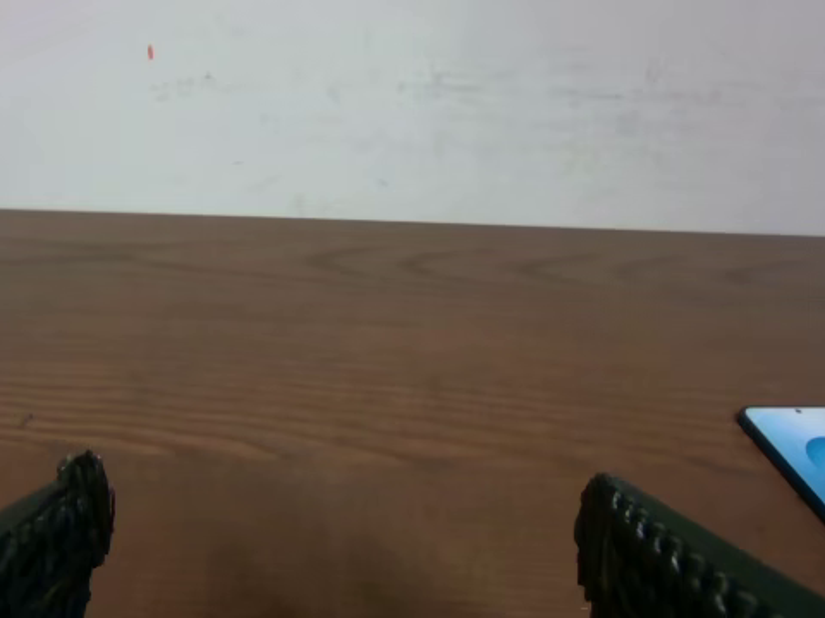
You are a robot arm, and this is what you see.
Question: What is the distance that the fingertips are from the phone (inches)?
Answer: 14.4

